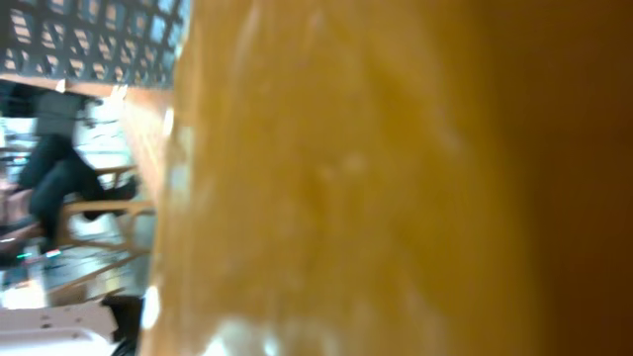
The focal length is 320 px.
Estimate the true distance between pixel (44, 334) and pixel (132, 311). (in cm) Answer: Straight-line distance, pixel (44, 334) to pixel (132, 311): 8.1 cm.
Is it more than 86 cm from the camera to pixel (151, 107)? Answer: nope
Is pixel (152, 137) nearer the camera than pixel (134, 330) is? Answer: nope
